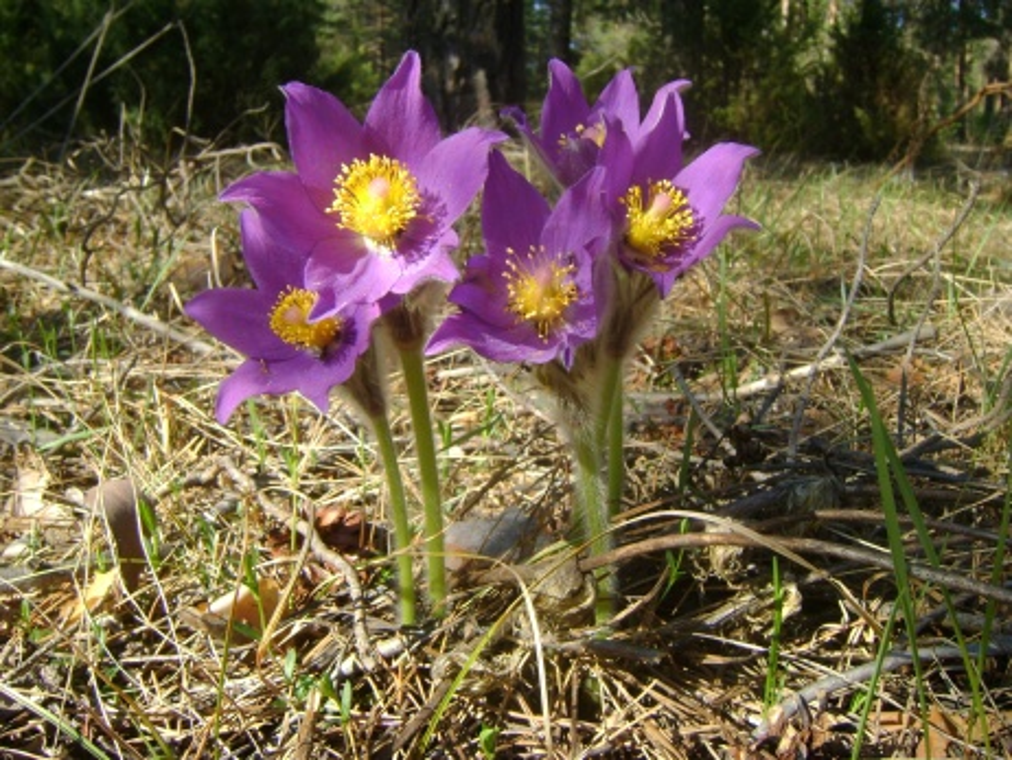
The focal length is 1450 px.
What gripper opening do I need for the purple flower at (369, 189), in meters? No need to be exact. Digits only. 0.07
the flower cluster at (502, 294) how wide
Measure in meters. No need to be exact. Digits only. 0.15
